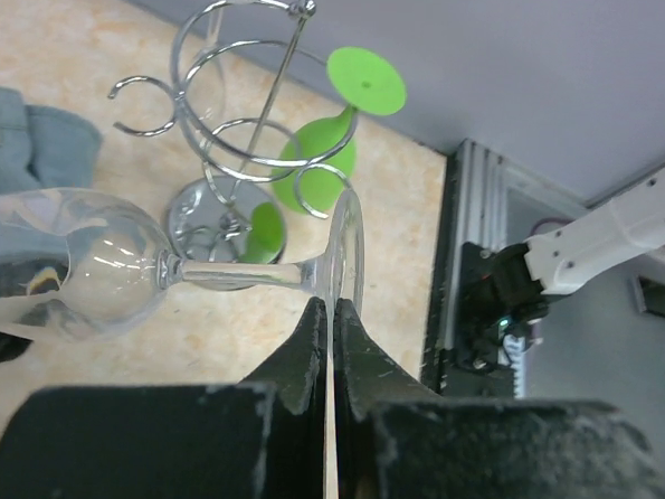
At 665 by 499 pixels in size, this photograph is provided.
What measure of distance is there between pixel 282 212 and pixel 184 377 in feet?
0.754

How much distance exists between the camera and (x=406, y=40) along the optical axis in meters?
0.652

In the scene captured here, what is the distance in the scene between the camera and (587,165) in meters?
0.772

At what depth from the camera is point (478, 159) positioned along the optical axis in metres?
0.773

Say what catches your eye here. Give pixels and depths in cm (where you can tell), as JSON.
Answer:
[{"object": "green wine glass", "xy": [321, 138]}, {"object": "bowl", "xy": [88, 271], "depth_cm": 16.5}, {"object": "silver wire rack", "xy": [236, 154]}]

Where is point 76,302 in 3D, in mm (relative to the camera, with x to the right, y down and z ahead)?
(-98, 20, 165)

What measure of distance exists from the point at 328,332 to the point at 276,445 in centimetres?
7.3

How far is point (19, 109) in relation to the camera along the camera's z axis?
1.462 ft

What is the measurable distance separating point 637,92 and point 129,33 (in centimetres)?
73.5

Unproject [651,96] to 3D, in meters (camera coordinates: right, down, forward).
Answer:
(0.469, -0.225, 0.640)

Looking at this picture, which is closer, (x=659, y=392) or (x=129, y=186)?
(x=129, y=186)

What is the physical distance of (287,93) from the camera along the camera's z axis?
0.670 m

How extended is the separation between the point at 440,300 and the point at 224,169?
380 mm

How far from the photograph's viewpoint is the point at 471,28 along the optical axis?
61.5cm

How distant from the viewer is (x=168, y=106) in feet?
1.901

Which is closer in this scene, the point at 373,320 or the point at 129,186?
the point at 129,186

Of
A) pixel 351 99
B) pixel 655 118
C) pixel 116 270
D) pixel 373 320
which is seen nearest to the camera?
pixel 116 270

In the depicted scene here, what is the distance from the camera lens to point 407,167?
27.65 inches
